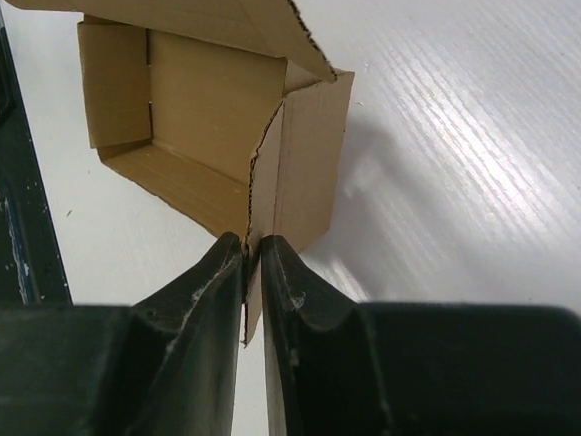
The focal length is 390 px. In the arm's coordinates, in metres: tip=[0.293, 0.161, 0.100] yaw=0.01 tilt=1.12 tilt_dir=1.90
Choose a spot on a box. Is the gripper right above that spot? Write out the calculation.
Box: pixel (217, 103)
Going straight down, the gripper lands at: (340, 246)
Offset right in the image ~ -0.071 m
Offset up in the image ~ 0.093 m
Image right, in the arm's axes = (cos(yaw), sin(yaw)) = (cos(0.01), sin(0.01)) = (1.000, 0.010)
Image up, in the arm's axes = (-sin(yaw), cos(yaw)) = (-0.010, 1.000)
Move = offset right * image right + offset up * image up = -0.071 * (1.000, 0.010) + 0.093 * (-0.010, 1.000) = (-0.072, 0.092) m
New position = tip + move = (0.293, 0.161) + (-0.072, 0.092) = (0.221, 0.253) m
Distance to move = sqrt((-0.072)**2 + 0.092**2) = 0.117 m
Lined up (within 0.02 m)? 0.117 >= 0.02, so no
